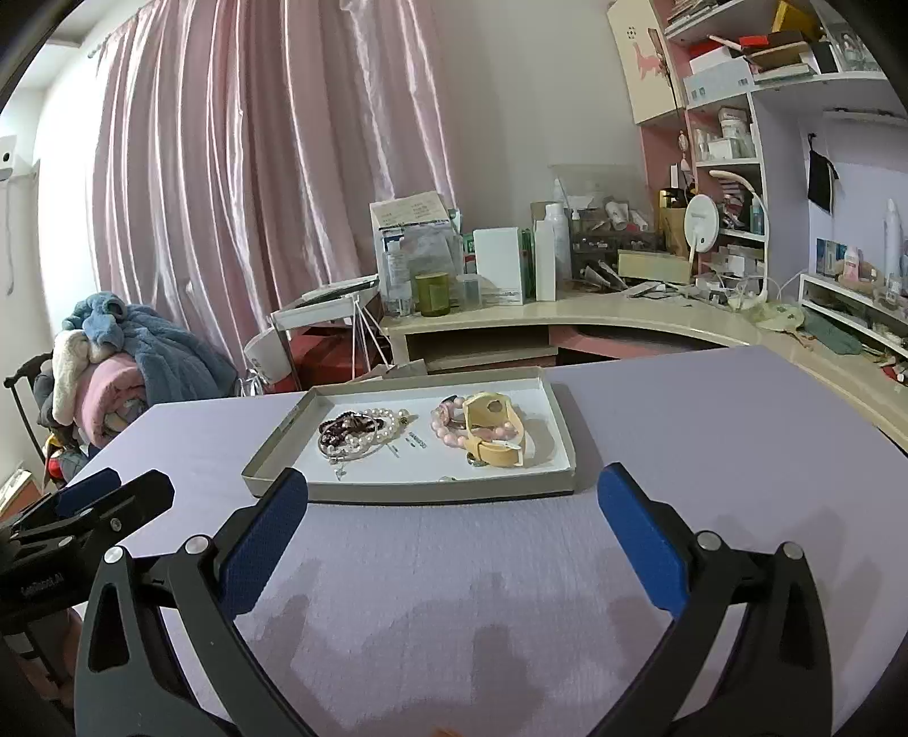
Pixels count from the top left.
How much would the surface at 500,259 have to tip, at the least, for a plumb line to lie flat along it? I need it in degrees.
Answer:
1
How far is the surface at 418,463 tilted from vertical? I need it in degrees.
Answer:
89
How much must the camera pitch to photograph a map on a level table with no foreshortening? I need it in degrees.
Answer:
67
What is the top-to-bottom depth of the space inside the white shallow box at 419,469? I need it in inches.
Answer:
1.0
